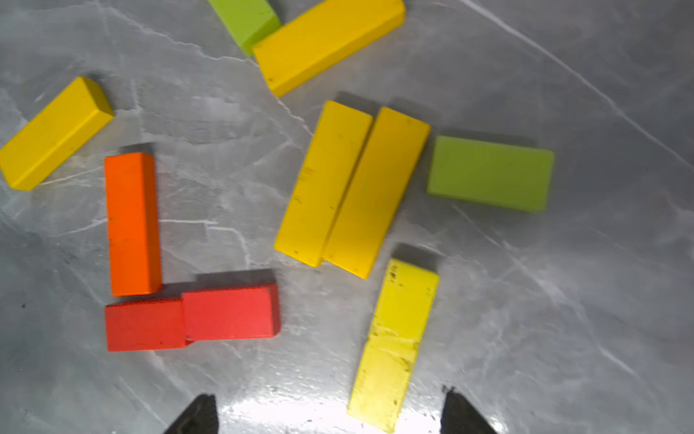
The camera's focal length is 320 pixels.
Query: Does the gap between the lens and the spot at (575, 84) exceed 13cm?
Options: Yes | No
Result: Yes
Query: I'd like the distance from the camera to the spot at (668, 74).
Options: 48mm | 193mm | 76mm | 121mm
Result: 193mm
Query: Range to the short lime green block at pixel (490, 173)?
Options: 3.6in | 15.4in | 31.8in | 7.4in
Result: 7.4in
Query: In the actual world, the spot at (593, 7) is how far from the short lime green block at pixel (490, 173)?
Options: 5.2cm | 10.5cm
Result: 10.5cm
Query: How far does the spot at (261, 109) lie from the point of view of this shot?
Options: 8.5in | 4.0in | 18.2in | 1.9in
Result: 8.5in
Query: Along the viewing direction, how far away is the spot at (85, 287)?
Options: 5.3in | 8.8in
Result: 8.8in
